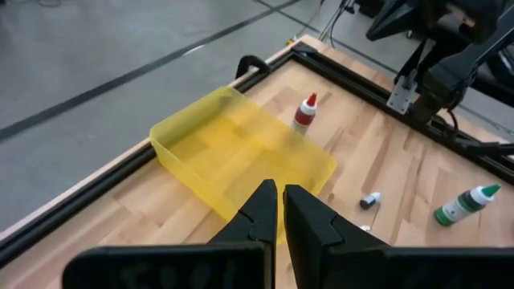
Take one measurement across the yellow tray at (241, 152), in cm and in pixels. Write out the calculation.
Actual size ~ 19.6 cm
Opposite edges: (205, 203), (269, 112)
Size in the image = sqrt((269 - 205)**2 + (203 - 112)**2) = 111 px
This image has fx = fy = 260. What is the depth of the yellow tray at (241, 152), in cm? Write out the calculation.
Depth = focal length * actual size / size in the image = 260 * 19.6 / 111 = 45.9 cm
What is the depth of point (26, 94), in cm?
152.7
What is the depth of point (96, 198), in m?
0.371
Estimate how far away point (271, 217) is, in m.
0.072
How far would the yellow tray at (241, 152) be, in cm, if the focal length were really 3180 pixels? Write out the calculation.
Depth = focal length * actual size / size in the image = 3180 * 19.6 / 111 = 561.5 cm
